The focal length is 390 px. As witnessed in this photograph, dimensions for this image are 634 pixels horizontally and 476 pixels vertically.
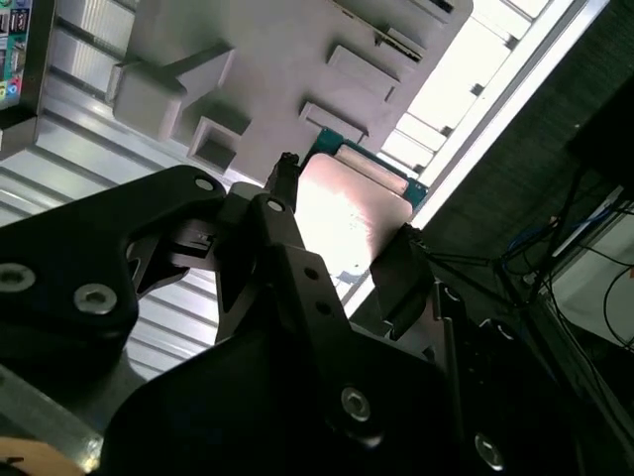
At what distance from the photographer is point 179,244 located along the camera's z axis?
0.335ft

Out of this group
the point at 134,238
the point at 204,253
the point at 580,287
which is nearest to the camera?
the point at 134,238

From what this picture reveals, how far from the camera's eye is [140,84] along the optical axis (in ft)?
0.609

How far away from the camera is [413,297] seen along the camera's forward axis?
0.128 m

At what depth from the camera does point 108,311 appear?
0.204ft

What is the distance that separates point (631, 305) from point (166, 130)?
1.612m

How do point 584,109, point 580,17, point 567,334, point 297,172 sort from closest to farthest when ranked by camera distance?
point 297,172 < point 580,17 < point 567,334 < point 584,109

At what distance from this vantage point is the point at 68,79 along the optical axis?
0.328m

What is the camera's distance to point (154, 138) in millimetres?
201

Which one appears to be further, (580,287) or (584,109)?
(580,287)

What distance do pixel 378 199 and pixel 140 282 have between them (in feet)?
0.269

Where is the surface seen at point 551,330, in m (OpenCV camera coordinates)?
(0.615, 0.246, 1.014)

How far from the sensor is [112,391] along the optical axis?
0.199ft

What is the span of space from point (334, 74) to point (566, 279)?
125.8 cm

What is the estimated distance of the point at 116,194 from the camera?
8.7 centimetres

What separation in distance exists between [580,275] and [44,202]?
55.67 inches

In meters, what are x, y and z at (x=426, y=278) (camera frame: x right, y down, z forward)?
(0.036, 0.014, 0.128)

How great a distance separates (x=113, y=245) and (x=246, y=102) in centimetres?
27.5

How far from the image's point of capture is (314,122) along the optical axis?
0.319m

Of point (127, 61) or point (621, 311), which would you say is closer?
point (127, 61)

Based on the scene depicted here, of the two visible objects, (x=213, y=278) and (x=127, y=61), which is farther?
(x=213, y=278)

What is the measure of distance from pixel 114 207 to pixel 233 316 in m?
0.037

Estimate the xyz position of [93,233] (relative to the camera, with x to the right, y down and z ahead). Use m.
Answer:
(-0.042, 0.000, 0.074)
